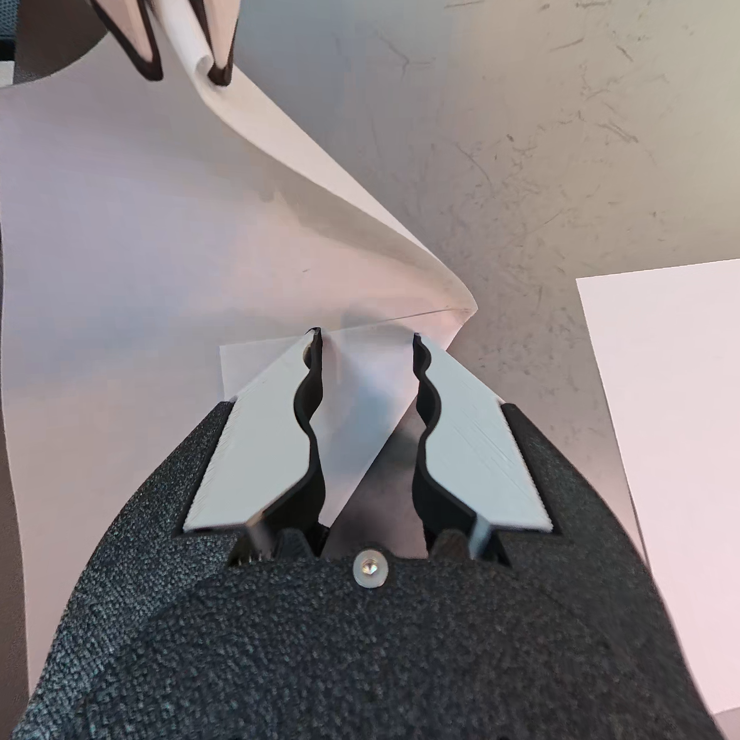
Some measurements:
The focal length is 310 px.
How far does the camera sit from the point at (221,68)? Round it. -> 8 cm
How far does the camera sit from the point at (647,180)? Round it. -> 18 cm
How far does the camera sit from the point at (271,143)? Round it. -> 9 cm
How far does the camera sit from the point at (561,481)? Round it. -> 7 cm
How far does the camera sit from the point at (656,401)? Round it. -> 17 cm
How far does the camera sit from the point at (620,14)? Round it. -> 20 cm
